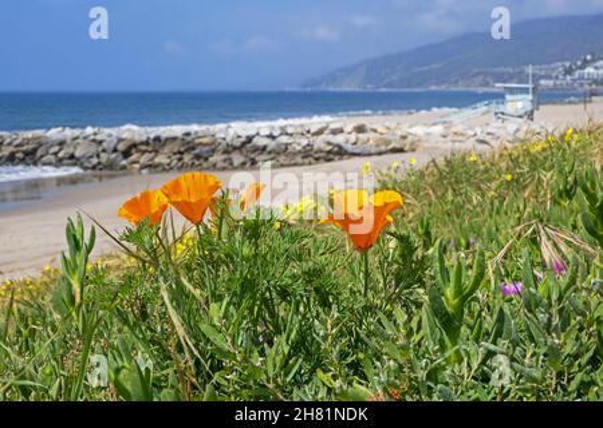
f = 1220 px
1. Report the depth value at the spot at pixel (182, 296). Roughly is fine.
Roughly 93 cm from the viewpoint.
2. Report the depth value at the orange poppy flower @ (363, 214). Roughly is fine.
Roughly 93 cm from the viewpoint.
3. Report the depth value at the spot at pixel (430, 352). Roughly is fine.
Roughly 88 cm from the viewpoint.
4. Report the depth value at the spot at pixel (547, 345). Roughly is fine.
Roughly 86 cm from the viewpoint.
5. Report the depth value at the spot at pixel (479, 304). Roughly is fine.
Roughly 100 cm from the viewpoint.
